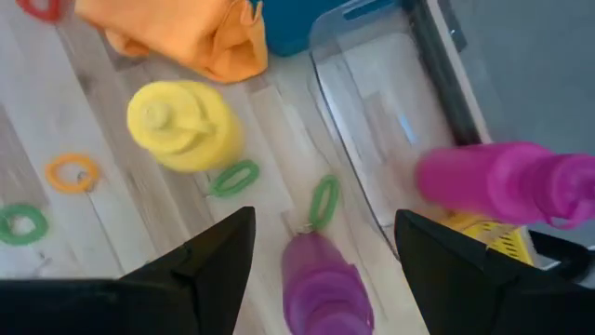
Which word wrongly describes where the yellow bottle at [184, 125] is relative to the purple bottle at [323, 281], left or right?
Right
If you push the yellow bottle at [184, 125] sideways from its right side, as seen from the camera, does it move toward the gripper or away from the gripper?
Away from the gripper
